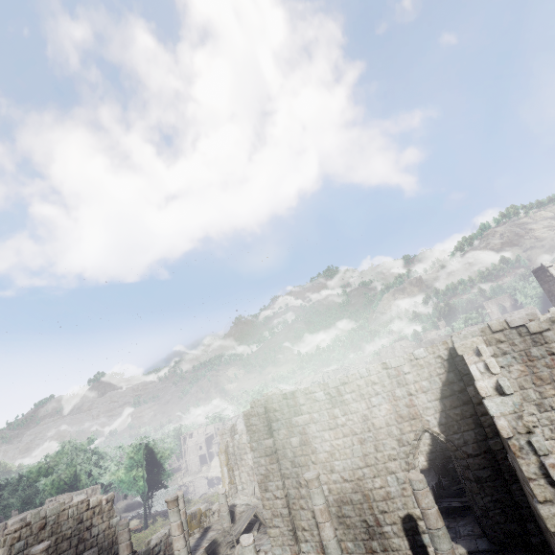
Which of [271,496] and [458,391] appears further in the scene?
[271,496]

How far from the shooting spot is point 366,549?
12099mm

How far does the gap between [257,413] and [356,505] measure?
18.3 ft

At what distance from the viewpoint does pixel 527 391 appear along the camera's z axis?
1087 centimetres

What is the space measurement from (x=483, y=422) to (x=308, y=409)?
691cm

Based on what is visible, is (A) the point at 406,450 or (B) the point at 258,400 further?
(B) the point at 258,400

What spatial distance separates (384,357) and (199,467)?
5560 centimetres

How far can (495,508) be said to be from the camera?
1061 cm

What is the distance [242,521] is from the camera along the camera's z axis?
18.0 meters

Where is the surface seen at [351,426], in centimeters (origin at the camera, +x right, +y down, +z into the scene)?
(323, 657, 1335)

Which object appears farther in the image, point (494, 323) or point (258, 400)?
point (258, 400)

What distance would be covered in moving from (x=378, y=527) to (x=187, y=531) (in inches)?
438

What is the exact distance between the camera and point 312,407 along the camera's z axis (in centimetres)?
1426

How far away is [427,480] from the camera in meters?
17.5

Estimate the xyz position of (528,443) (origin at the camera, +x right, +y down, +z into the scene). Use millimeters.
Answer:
(5696, 3795, 6943)

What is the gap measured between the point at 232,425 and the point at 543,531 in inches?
893

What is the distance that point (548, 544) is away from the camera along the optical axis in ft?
29.8

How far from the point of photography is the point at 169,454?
3499 cm

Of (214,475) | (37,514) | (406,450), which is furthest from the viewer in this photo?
(214,475)

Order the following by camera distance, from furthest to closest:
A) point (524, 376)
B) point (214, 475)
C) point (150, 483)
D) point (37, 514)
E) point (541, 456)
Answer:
point (214, 475) → point (150, 483) → point (37, 514) → point (524, 376) → point (541, 456)

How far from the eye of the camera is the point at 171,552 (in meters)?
18.2

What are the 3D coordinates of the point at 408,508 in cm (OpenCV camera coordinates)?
(508, 900, 1177)

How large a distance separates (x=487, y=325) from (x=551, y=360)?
2187 mm
